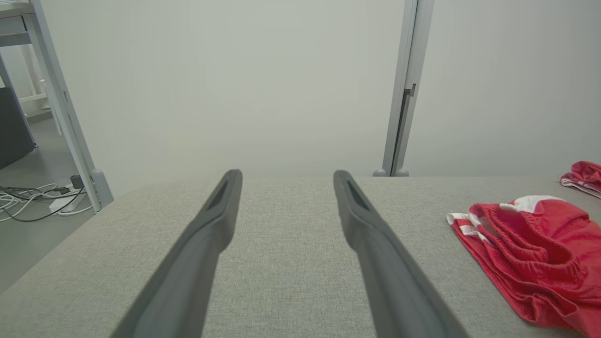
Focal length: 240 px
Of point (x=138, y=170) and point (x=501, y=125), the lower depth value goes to point (x=501, y=125).
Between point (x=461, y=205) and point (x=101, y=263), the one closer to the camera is point (x=101, y=263).
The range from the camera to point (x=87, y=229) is 364 mm.
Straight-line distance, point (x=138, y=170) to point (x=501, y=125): 1167 mm.
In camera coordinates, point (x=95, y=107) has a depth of 721 mm.
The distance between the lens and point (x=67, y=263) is 292 mm.
